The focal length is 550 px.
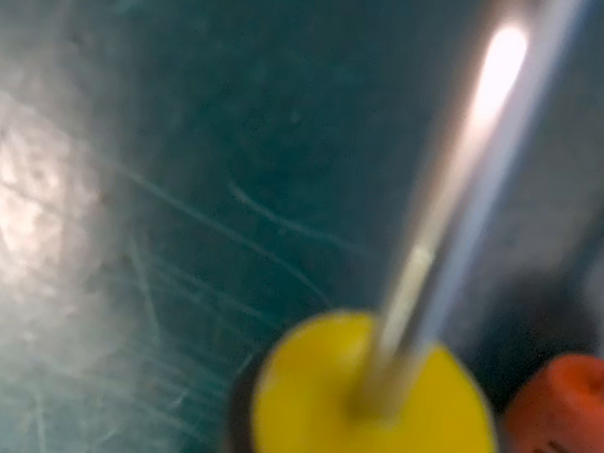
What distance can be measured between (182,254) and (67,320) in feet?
0.057

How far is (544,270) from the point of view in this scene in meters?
0.070

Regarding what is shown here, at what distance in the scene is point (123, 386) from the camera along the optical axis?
0.072 metres

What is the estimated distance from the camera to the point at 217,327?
0.069m

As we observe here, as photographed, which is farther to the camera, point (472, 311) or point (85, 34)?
point (472, 311)

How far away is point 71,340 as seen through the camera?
0.067m

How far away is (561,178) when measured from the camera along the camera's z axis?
0.063m

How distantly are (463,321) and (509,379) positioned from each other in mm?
14

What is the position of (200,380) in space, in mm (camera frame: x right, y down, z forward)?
(-14, 20, 73)

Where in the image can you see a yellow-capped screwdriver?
[368,450]

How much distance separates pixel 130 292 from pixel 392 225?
0.104 feet

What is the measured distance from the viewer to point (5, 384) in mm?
69

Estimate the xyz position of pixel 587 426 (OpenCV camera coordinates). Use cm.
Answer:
(3.2, 2.2, 6.5)

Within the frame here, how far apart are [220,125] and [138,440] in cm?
4.8

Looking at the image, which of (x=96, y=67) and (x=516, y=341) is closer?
(x=96, y=67)

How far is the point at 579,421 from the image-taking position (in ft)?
0.213

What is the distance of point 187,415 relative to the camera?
7.6 centimetres
